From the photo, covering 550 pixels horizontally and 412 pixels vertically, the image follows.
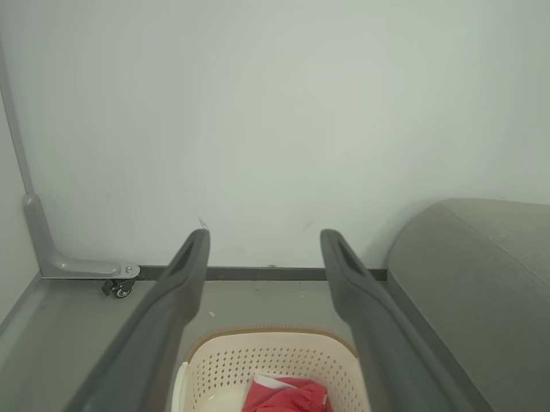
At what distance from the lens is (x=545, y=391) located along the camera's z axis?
0.390m

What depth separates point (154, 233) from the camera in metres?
0.641

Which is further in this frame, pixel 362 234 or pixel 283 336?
pixel 362 234

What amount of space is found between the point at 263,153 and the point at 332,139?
0.491 ft

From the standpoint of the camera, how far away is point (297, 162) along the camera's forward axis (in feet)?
1.999

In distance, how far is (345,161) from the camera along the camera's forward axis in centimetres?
63.0

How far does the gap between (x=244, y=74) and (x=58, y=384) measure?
0.631 meters

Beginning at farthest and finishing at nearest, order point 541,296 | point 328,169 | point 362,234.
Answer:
point 362,234 > point 328,169 > point 541,296

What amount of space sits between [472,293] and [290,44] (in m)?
0.562

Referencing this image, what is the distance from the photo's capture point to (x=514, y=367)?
1.425 ft

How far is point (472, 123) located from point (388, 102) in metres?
0.227

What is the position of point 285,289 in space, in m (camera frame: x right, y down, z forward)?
(0.028, 0.226, 0.765)

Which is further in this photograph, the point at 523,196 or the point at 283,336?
the point at 523,196

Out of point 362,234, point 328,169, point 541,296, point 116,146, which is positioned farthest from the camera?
point 362,234

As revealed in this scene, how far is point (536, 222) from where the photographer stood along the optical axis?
21.75 inches

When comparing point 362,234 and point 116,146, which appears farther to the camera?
point 362,234

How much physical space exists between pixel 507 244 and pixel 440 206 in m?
0.166

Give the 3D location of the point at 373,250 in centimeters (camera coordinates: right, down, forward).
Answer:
(28.1, 12.9, 80.8)

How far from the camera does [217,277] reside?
0.740 m

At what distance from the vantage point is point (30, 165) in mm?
501

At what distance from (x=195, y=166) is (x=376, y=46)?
418mm

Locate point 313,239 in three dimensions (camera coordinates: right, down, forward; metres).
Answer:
(0.100, 0.088, 0.740)

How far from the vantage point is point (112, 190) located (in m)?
0.564
